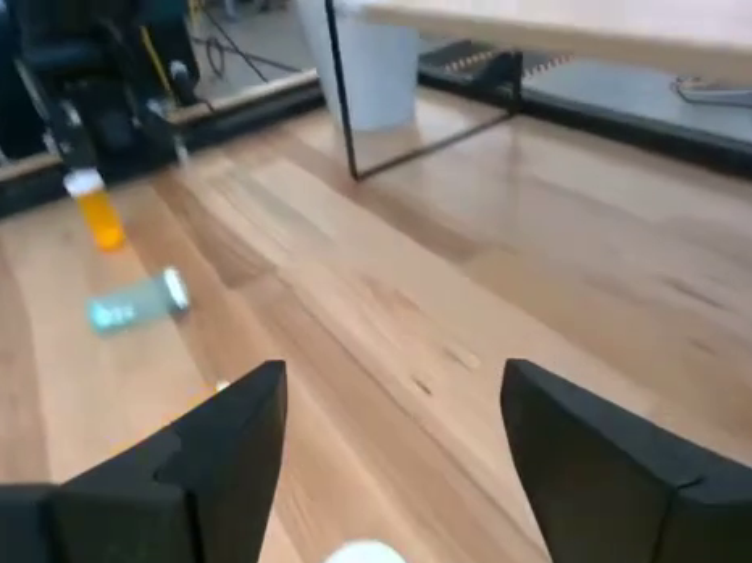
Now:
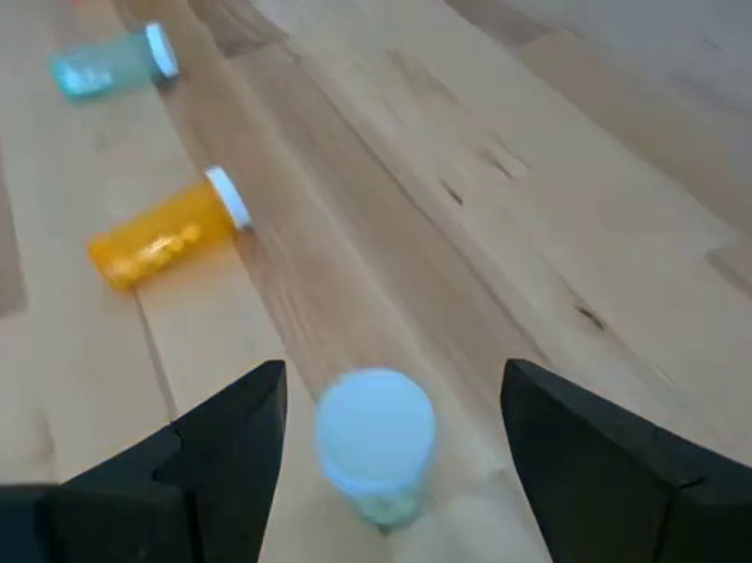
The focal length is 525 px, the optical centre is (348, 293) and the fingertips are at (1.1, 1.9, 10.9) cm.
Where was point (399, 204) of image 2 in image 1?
[379, 400]
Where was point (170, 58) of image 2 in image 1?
[183, 293]
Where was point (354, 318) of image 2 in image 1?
[347, 502]
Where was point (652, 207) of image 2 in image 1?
[589, 383]
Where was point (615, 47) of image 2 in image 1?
[542, 258]
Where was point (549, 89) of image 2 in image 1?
[493, 295]
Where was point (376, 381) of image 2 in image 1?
[363, 553]
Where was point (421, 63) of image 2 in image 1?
[390, 283]
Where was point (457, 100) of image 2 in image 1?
[423, 312]
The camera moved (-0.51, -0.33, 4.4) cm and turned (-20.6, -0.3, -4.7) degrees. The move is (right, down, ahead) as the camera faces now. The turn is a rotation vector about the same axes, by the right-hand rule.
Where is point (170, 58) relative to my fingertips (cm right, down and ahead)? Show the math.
Same point in image 1: (183, 293)
Lens distortion: small, but there's too little parallax to triangulate reliably
Depth by eye ≈ 29.1 cm
Right of the camera ≈ -10.0 cm
Down from the camera ≈ -13.1 cm
From the fingertips = (right, down, depth) - fingertips = (-10.0, -13.1, 29.1) - (1.1, 1.9, 10.9) = (-11.1, -15.0, 18.2) cm
Between the fingers? no
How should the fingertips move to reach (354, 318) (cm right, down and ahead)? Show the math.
Same point in image 1: (347, 502)
Lens distortion: small, but there's too little parallax to triangulate reliably
Depth by eye ≈ 20.1 cm
Right of the camera = (x - centre x) * depth / focal length = (354 - 348) * 20.1 / 525 = 0.2 cm
Down from the camera = (y - centre y) * depth / focal length = (318 - 293) * 20.1 / 525 = 1.0 cm
From the fingertips = (right, down, depth) - fingertips = (0.2, 1.0, 20.1) - (1.1, 1.9, 10.9) = (-0.9, -0.9, 9.2) cm
Between the fingers? no
